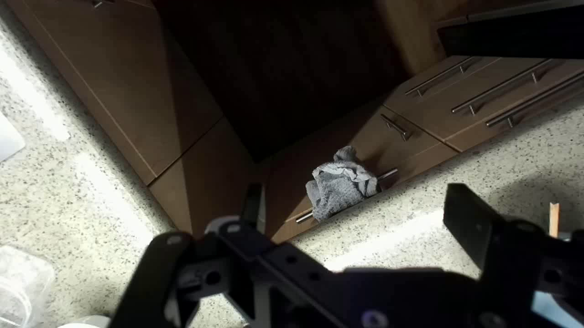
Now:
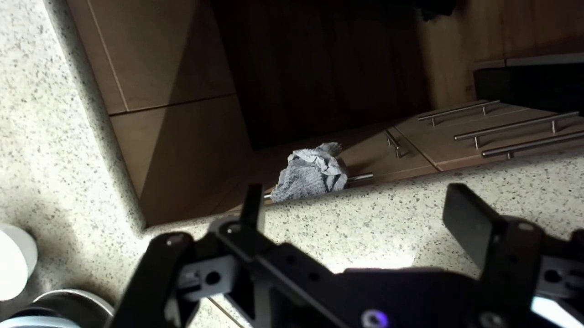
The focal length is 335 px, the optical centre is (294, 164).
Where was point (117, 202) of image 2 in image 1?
hidden
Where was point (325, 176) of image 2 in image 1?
[357, 183]
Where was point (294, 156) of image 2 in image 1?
[320, 171]
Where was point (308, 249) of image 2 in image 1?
[364, 253]
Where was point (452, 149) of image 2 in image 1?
[452, 121]
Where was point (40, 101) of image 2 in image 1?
[86, 198]
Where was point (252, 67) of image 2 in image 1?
[231, 85]
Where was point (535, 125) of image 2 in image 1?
[518, 80]
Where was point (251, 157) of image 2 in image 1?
[257, 170]
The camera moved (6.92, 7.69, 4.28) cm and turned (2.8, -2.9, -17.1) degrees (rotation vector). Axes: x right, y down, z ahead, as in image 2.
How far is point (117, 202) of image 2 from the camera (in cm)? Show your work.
Match in image 1: hidden, so can't triangulate
Estimated depth ~ 50.3 cm
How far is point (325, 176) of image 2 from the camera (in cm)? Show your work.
Match in image 1: (357, 183)
Lens distortion: small
With the camera's turn undone = (357, 183) rotated by (-2.8, 2.9, 17.1) degrees = (364, 220)
Shift in y = 220 - 176 = 44 px
Pixels from centre = 220 - 164 = 56 px
Depth = (focal length * move down - pixels from centre * move ahead) / shift = (335 * 7.69 - 56 * 4.28) / 44 = (2576.15 - 239.68) / 44 = 2336.47 / 44 = 53.1 cm
